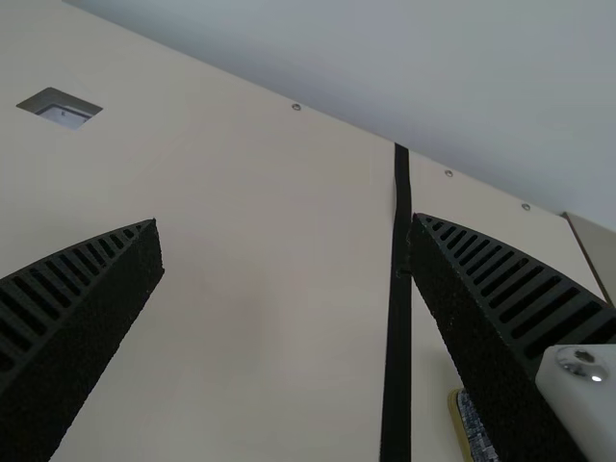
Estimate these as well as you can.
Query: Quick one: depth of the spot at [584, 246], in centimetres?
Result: ~58.0 centimetres
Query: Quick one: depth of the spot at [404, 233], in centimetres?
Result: ~44.8 centimetres
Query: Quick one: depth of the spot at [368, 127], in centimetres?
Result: ~62.4 centimetres
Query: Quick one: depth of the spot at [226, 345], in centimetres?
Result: ~28.5 centimetres
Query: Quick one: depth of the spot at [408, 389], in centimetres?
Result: ~31.0 centimetres
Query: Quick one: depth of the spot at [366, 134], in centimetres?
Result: ~57.9 centimetres
